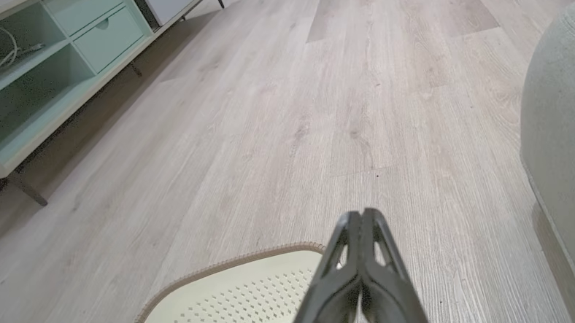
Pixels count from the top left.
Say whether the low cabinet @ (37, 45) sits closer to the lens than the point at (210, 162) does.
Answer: no
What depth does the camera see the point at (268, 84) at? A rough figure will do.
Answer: about 143 centimeters
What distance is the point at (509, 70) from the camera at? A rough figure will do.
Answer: about 91 centimeters
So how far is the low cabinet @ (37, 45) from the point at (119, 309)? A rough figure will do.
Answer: about 116 centimeters
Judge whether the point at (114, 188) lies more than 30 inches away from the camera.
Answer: yes
